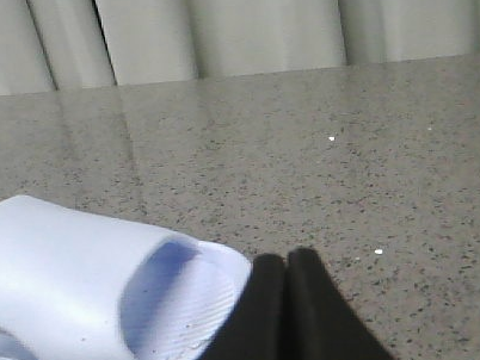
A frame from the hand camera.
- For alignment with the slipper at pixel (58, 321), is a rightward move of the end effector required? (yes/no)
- No.
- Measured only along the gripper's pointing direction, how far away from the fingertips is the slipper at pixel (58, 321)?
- 78 mm.
